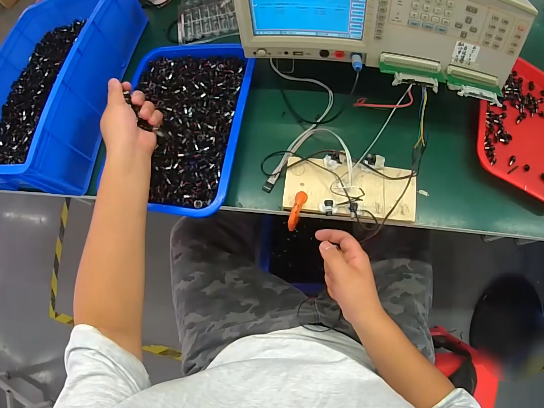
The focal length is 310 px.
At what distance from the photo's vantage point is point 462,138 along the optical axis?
47.9cm

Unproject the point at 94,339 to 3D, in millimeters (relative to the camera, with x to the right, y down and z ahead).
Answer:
(-205, 154, 292)

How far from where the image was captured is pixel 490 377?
588 millimetres

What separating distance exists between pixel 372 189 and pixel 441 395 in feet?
1.093

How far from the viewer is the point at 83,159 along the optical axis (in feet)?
1.597

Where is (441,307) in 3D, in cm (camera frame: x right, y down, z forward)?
(68.9, 40.9, 107.4)

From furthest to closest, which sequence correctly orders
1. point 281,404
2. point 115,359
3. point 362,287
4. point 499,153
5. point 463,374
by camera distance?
point 463,374
point 499,153
point 362,287
point 281,404
point 115,359

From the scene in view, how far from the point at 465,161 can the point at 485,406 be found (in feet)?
2.025

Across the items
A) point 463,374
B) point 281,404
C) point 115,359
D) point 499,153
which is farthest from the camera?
point 463,374

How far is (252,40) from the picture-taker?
15.96 inches

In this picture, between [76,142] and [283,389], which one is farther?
[76,142]

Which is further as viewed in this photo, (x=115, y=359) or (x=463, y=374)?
(x=463, y=374)

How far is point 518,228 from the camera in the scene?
1.373 feet

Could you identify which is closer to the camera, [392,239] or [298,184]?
[298,184]

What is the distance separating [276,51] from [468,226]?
407 mm

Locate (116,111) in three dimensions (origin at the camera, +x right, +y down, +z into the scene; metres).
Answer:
(-0.211, -0.130, 0.378)

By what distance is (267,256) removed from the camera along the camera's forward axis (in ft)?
3.736

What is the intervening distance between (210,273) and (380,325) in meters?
0.377

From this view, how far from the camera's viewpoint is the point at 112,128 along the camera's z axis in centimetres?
37.1

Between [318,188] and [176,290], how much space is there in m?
0.400

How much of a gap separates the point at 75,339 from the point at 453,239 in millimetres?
1251

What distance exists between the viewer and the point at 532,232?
0.417 metres

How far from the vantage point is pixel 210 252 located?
67.0cm
